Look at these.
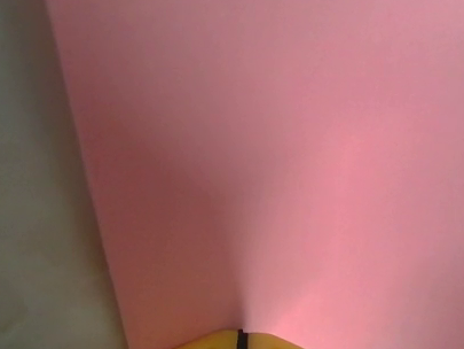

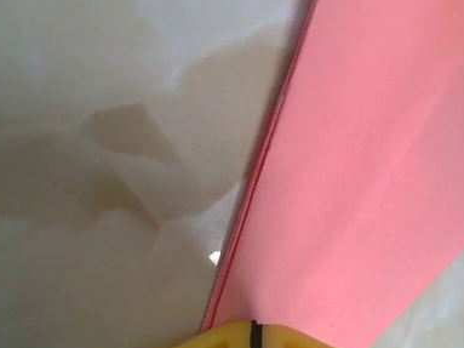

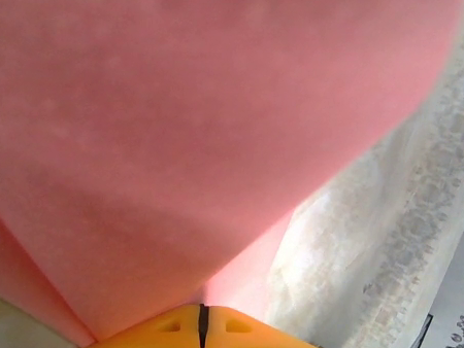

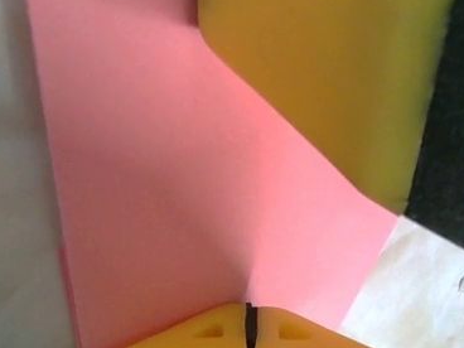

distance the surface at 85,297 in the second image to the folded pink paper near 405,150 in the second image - 8 centimetres.
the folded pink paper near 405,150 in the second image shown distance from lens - 11 centimetres.
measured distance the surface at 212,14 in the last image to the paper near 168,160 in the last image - 2 centimetres.
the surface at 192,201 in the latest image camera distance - 8 centimetres.
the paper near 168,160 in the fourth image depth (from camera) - 8 centimetres.
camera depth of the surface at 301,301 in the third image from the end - 10 centimetres.
